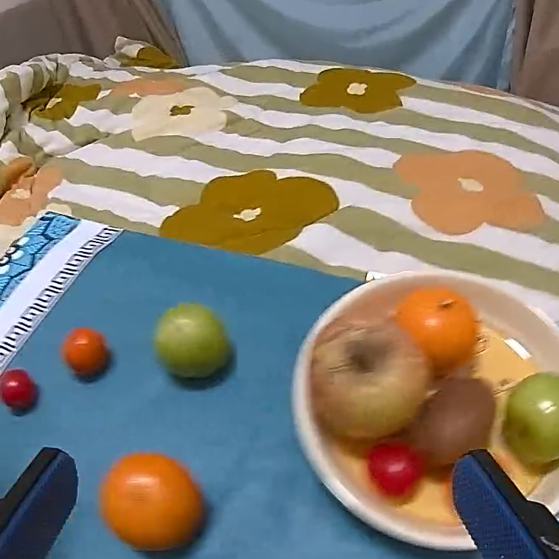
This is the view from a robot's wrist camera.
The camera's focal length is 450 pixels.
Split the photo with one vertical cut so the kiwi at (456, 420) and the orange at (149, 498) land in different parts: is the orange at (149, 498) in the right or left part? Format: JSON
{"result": "left"}
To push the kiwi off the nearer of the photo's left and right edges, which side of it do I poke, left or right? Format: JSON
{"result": "left"}
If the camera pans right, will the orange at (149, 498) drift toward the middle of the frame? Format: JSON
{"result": "no"}
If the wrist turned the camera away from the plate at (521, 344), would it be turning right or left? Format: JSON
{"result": "left"}
